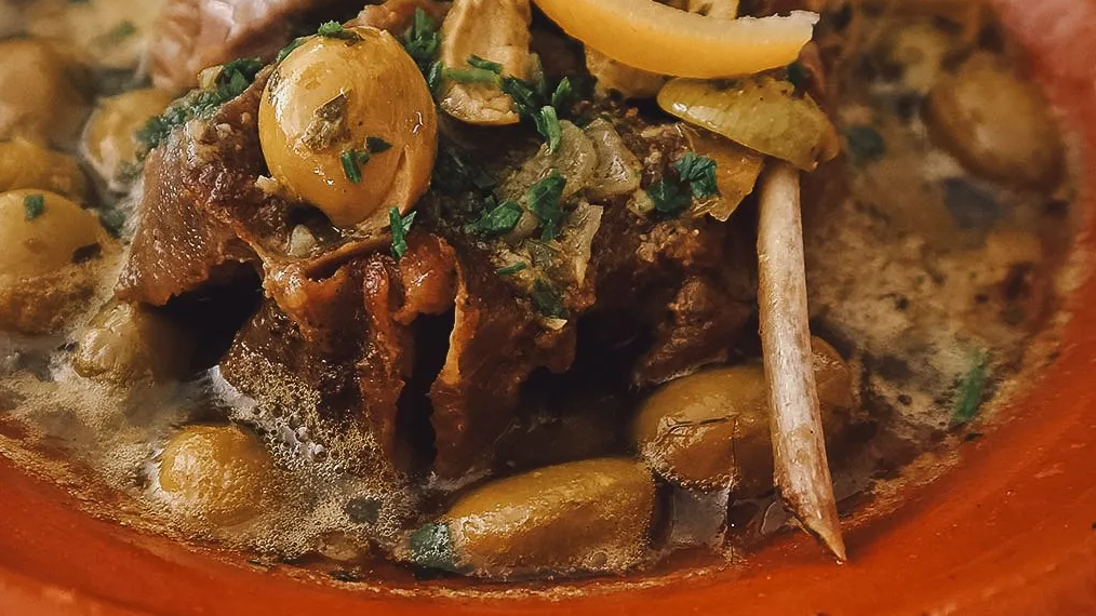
Operator: The green olive seen at x=730, y=422 and the thin rib bone seen at x=793, y=360: distance (centimeters)? Digits only.
Robot: 1.0
Operator: How much is the width of the green olive seen at x=730, y=422 (centimeters)? Digits only.
Robot: 1.5
Operator: How long is the green olive seen at x=730, y=422 physically (centimeters)? Digits only.
Robot: 2.6
